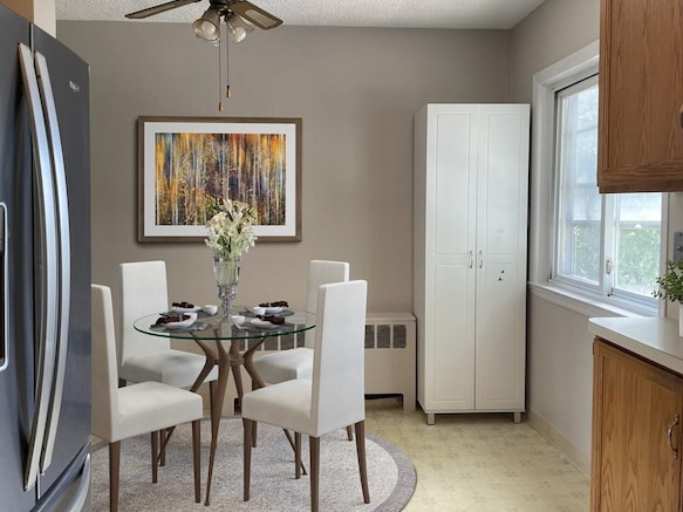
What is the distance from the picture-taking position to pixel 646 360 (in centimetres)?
188

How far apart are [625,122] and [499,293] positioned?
1.98 m

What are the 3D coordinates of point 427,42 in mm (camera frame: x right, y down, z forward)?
(614, -1530, 4463)

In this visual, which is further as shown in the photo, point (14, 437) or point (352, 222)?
point (352, 222)

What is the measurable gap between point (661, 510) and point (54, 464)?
159 centimetres

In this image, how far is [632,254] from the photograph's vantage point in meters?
3.03

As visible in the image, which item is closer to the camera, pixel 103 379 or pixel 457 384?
pixel 103 379

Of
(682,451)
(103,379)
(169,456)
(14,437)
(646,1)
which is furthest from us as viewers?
(169,456)

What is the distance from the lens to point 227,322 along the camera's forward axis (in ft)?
10.6

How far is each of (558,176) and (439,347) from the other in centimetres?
131

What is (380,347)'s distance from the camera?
4329 millimetres

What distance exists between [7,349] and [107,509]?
210 cm

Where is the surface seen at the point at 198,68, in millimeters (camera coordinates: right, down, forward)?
(-1001, -1313, 4375)

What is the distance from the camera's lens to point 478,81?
449 cm

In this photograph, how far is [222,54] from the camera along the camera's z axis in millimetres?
4368

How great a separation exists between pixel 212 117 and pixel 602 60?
110 inches

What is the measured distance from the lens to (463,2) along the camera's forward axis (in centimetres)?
387

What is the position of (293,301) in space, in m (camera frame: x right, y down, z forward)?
(-0.35, 0.33, 4.53)

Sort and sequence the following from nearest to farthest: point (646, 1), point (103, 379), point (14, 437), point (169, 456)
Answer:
point (14, 437) → point (646, 1) → point (103, 379) → point (169, 456)

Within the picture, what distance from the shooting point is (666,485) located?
5.74 ft

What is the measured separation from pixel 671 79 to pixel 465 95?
2.68m

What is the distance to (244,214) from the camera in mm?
3779

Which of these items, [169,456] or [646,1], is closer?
[646,1]
